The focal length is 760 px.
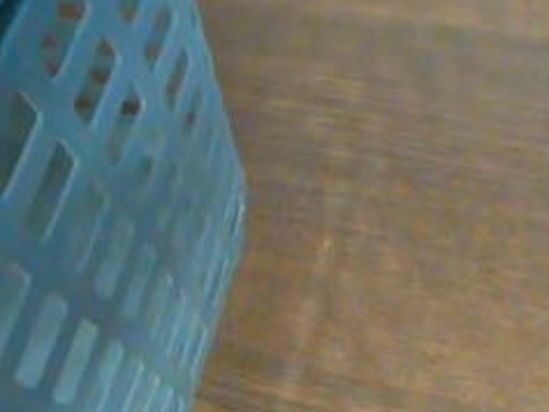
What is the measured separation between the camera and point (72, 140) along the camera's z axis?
226mm

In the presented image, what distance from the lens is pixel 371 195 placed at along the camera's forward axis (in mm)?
439

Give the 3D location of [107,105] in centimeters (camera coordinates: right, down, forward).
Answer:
(-5.0, -3.0, 24.3)

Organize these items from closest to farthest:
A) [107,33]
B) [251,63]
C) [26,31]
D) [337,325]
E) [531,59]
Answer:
[26,31]
[107,33]
[337,325]
[531,59]
[251,63]

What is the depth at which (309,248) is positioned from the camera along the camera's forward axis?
17.02 inches

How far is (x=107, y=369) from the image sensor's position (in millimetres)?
279

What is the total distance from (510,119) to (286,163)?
13.8 centimetres

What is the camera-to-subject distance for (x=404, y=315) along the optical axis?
1.308 feet

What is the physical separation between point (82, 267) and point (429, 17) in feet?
1.07

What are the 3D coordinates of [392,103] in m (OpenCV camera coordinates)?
(0.074, -0.063, 0.467)

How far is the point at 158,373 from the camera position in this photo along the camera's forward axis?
33.7cm

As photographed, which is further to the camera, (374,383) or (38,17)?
(374,383)

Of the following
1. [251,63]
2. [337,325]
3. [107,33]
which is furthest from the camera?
[251,63]

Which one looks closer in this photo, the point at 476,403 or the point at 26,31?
the point at 26,31

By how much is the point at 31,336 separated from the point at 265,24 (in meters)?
0.35

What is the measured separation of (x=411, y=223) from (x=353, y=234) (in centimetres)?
3.4

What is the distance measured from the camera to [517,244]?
40.2 cm

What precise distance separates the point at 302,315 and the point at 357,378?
4.8cm

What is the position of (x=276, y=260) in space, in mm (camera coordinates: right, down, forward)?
(3, 32, 433)

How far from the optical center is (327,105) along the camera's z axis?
47.7cm

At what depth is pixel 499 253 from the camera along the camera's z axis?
0.40 m

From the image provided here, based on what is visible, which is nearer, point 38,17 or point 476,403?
point 38,17

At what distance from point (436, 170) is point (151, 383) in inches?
8.18
